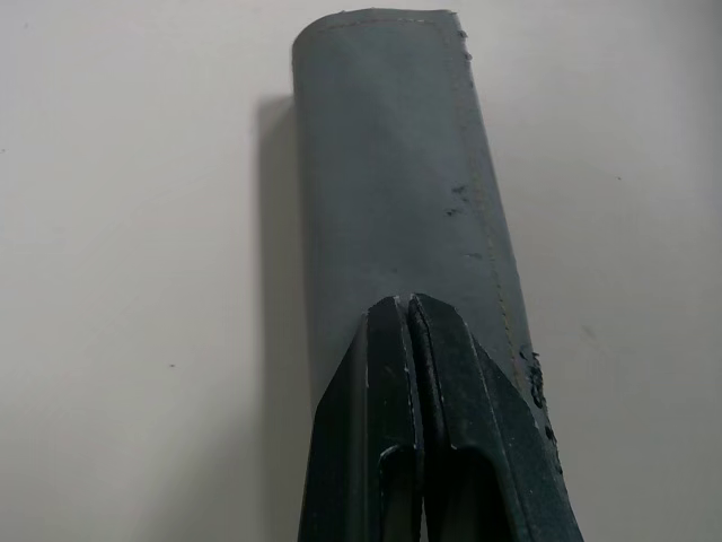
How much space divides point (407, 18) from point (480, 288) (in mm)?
86

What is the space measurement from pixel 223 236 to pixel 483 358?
94 mm

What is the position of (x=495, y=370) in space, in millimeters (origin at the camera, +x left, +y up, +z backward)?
(-21, -16, -69)

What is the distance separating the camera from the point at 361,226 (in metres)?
0.105

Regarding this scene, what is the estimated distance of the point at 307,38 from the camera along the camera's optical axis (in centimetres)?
13.0

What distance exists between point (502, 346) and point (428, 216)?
0.034 metres

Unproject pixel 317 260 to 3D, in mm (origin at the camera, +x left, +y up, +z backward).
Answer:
(11, 3, -107)

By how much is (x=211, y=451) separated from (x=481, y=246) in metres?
0.086

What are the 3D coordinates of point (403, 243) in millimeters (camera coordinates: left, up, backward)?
(-9, 6, -103)

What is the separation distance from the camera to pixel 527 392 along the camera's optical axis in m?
0.089

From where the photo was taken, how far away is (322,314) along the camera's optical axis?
0.102 m

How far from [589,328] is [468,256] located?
0.185 feet

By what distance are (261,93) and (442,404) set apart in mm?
133

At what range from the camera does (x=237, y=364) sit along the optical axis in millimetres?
124

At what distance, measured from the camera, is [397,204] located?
0.350 ft

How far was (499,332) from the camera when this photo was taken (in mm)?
95

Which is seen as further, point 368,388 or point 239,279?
point 239,279

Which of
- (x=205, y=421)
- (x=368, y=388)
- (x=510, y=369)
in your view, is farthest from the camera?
(x=205, y=421)

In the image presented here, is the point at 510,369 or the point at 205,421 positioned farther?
the point at 205,421

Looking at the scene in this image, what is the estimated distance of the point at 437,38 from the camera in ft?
0.425

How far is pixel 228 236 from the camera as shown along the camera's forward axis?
0.138m

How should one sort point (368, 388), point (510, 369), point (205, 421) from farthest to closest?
point (205, 421) → point (510, 369) → point (368, 388)

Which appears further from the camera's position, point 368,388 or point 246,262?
point 246,262
